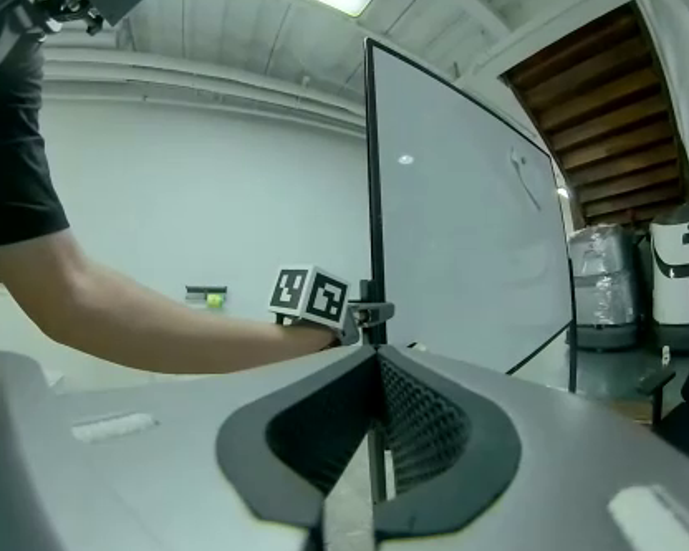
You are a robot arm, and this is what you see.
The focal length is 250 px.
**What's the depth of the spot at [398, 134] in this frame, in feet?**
1.5

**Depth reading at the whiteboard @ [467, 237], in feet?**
1.8

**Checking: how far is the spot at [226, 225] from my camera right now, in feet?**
6.2

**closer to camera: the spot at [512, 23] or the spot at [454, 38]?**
spot at [512, 23]

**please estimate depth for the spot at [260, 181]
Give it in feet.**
6.6

